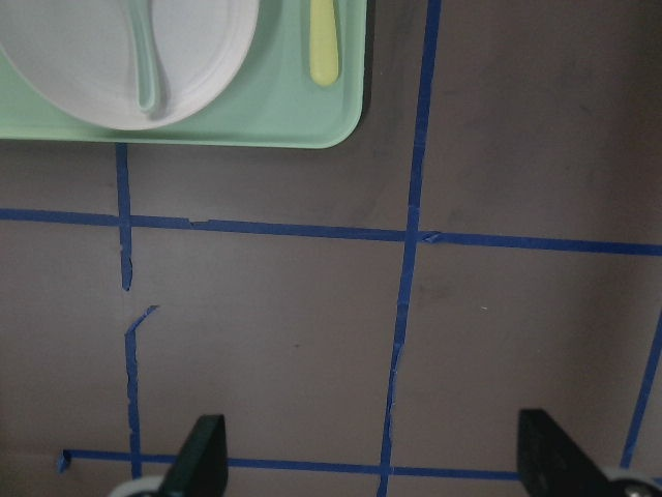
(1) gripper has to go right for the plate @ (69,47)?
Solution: no
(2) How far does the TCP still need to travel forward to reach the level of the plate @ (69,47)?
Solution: 8.8 inches
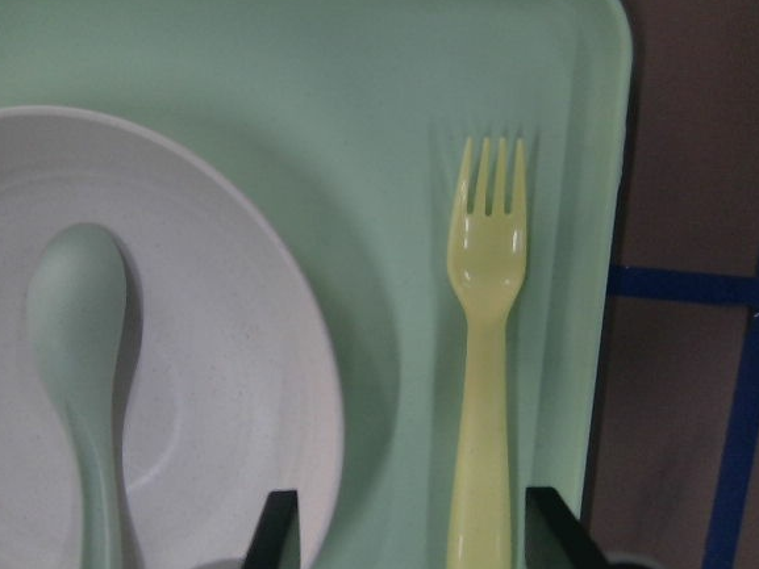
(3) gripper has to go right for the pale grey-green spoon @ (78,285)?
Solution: no
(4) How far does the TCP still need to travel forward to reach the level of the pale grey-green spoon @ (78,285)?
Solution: 1.9 inches
